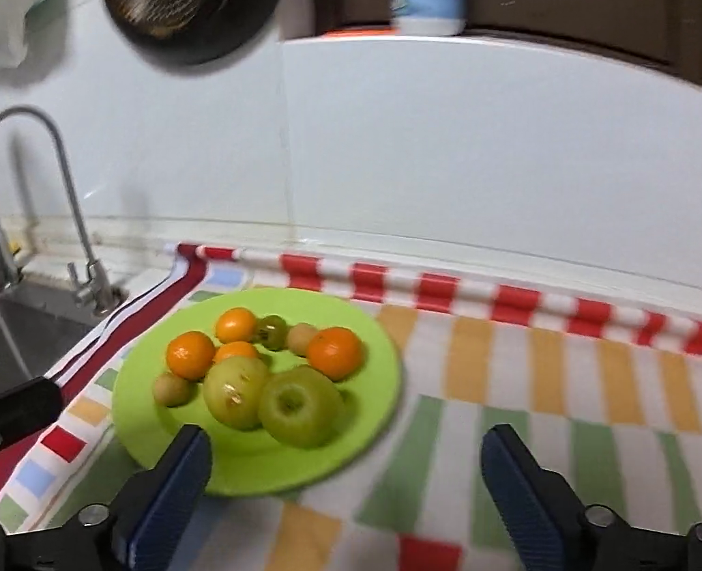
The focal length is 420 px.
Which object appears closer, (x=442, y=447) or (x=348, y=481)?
(x=348, y=481)

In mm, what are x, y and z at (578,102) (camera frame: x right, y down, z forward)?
(184, -152, 284)

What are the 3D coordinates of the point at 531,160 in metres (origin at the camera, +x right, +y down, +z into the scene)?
(0.152, -0.108, 0.323)

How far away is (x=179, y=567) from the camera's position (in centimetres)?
18.3

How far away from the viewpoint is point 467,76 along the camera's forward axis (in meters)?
0.305

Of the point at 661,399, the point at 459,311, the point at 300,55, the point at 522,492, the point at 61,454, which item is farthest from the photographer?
the point at 459,311

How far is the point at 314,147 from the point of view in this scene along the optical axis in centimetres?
37.8

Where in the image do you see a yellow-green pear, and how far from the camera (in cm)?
(237, 391), 25.1 cm

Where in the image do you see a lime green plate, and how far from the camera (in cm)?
(368,416), 26.6 cm

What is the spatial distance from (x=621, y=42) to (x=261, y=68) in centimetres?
34.6

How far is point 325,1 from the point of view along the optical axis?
36.0 centimetres

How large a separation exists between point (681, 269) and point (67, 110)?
2.426 ft

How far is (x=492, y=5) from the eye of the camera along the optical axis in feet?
1.045

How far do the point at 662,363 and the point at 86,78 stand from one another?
713 millimetres

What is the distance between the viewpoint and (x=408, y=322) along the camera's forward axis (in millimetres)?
382

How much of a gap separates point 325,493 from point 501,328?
224mm

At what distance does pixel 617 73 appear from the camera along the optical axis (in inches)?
10.18

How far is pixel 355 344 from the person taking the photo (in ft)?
0.993

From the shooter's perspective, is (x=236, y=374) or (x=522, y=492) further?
(x=236, y=374)

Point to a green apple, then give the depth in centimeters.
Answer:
(301, 406), 23.5 centimeters
